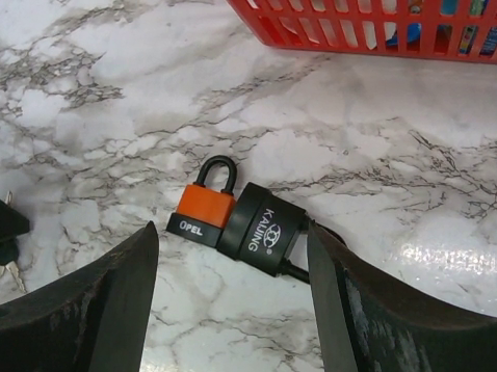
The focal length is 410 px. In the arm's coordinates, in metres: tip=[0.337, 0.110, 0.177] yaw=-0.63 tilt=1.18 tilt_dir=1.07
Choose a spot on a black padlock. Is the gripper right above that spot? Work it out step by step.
Black padlock: at (262, 230)
Spot straight below the gripper: (307, 270)
Gap right in the image: about -0.026 m
Gap up in the image: about 0.027 m
Image right, in the arm's axes = (cos(yaw), sin(yaw)) = (cos(-0.63), sin(-0.63)) = (0.808, -0.589)
Image up, in the arm's axes = (-sin(yaw), cos(yaw)) = (0.589, 0.808)
Move = gap right * image right + gap up * image up = -0.026 * (0.808, -0.589) + 0.027 * (0.589, 0.808) = (-0.005, 0.037) m
Target = tip + move = (0.337, 0.110) + (-0.005, 0.037) = (0.332, 0.147) m
Distance to move = sqrt((-0.005)^2 + 0.037^2) = 0.037 m
Lined up (within 0.02 m)? 0.037 >= 0.02, so no
